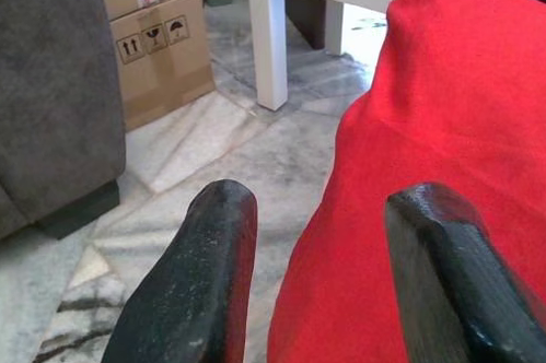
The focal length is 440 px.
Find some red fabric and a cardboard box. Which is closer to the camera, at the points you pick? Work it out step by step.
Red fabric: pixel (499, 100), depth ≈ 24.4 cm
Cardboard box: pixel (164, 61), depth ≈ 89.1 cm
Depths: 24.4 < 89.1
Answer: red fabric
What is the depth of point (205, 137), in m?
0.907
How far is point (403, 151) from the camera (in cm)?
27.3
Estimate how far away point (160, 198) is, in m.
0.799
